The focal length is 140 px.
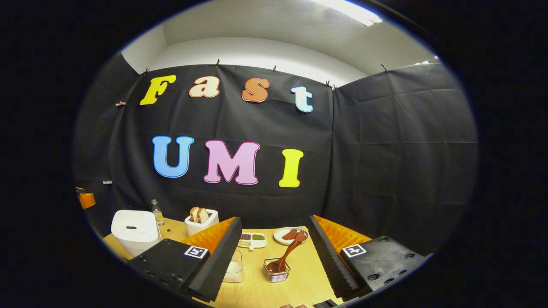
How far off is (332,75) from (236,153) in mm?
2578

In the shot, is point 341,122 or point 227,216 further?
point 341,122

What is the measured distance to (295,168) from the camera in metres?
0.984

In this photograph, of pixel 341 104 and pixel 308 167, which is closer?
pixel 308 167

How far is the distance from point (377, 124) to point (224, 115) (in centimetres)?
113.7

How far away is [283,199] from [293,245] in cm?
56.3

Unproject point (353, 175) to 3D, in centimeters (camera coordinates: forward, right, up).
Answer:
(89.9, 58.9, -15.1)

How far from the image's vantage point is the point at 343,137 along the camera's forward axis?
3.475ft

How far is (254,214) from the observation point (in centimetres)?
86.4

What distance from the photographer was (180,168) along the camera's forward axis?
75.0 cm

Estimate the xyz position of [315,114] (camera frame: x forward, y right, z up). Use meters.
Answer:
(1.130, 0.362, 0.429)

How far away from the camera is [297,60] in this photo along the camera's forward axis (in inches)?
71.22

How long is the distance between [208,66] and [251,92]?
1.696ft

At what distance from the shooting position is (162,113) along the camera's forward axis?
27.18 inches

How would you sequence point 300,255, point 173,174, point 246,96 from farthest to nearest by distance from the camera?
1. point 246,96
2. point 173,174
3. point 300,255

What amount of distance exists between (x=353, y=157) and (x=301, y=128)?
0.488 metres

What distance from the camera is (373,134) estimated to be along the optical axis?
82.3 cm

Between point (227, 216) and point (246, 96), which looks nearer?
point (227, 216)

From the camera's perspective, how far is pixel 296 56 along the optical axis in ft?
5.999

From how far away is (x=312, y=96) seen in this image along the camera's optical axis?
3.859 feet

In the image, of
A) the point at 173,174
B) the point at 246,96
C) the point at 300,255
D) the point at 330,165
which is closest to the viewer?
the point at 300,255

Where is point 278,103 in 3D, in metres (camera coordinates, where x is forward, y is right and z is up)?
(1.030, 0.029, 0.490)

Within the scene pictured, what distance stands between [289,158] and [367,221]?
0.776m
